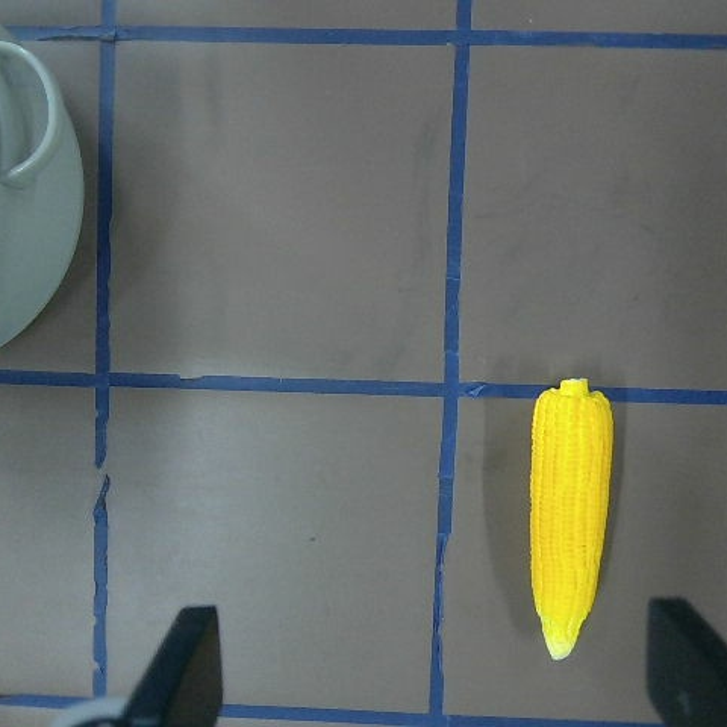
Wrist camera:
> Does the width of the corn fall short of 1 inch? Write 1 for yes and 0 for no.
0
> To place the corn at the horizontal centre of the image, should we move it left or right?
Left
